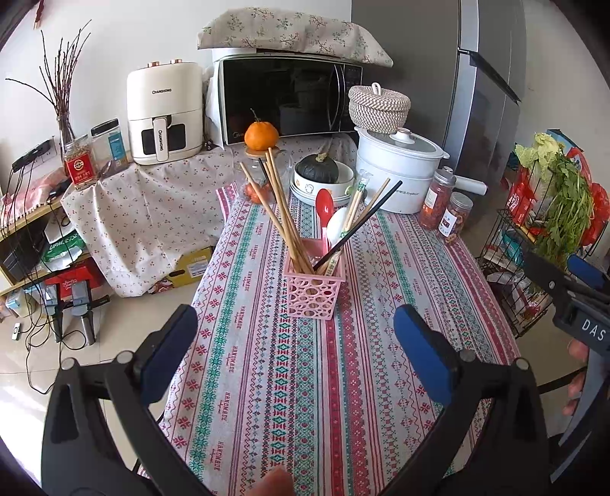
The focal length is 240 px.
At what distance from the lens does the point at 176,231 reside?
2.256 ft

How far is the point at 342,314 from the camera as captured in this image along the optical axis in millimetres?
348

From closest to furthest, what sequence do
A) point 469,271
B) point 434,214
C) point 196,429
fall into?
point 196,429 → point 469,271 → point 434,214

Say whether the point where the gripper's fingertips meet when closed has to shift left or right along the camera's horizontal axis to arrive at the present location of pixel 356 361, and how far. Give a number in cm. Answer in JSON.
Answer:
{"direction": "right", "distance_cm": 8.6}

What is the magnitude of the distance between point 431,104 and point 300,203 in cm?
56.9

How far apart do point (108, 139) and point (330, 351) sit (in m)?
0.73

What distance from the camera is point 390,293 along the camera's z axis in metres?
0.38

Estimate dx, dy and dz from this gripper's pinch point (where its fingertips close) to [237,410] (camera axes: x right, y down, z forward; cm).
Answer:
(-7.0, 17.5, 9.7)

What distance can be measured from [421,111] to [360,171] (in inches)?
15.18

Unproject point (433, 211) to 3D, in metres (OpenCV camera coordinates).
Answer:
(0.333, -0.068, 0.491)

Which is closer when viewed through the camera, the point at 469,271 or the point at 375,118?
the point at 469,271

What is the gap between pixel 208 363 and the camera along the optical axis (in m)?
0.28

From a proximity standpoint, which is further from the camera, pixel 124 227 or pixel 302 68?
pixel 124 227

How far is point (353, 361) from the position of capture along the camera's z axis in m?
0.29

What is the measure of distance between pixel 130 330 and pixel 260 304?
57.1 cm

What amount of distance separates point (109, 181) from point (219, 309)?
1.676ft

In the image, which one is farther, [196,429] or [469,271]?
[469,271]

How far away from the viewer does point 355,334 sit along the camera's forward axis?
321mm

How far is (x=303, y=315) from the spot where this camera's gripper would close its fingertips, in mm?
226

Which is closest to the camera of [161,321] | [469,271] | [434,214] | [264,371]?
[264,371]

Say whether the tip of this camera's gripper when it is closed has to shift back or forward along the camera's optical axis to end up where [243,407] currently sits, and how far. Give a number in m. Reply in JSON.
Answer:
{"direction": "forward", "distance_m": 0.101}

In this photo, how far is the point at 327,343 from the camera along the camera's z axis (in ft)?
1.02

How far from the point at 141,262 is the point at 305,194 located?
0.52 meters

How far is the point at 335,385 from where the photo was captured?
0.26 m

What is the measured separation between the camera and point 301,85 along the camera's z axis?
1.850 feet

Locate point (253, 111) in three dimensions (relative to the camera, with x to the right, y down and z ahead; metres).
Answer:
(-0.110, -0.342, 0.551)

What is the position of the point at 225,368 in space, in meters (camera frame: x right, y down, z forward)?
(-0.094, 0.173, 0.273)
